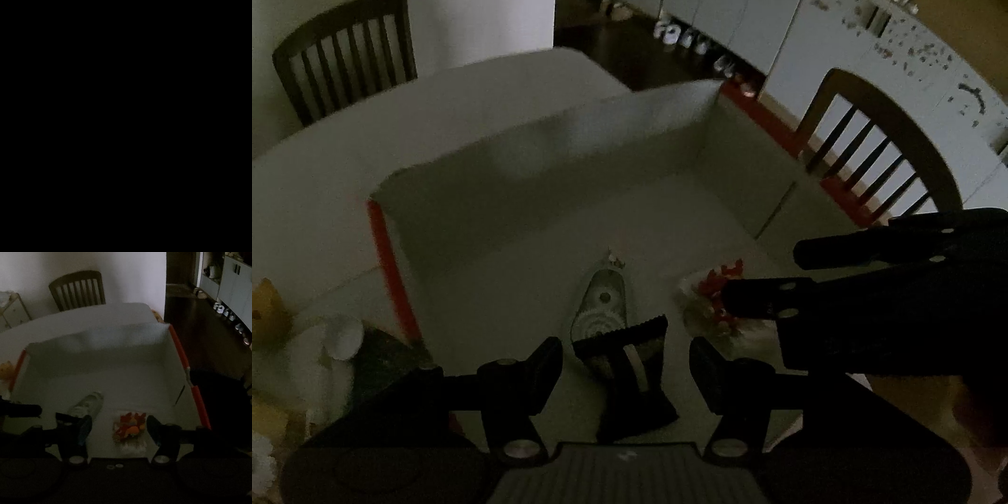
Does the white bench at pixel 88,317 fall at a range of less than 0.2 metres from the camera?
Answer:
nope
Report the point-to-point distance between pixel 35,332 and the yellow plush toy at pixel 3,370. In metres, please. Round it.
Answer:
0.24 metres
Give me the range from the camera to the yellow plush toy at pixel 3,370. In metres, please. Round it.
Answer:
0.29 metres
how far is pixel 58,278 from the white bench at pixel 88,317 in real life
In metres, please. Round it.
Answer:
0.76 metres
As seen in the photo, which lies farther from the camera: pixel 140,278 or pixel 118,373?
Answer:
pixel 140,278
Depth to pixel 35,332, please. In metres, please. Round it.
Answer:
0.47 metres
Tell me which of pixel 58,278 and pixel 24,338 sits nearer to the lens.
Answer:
pixel 24,338
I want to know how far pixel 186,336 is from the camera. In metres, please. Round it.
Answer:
1.54 metres
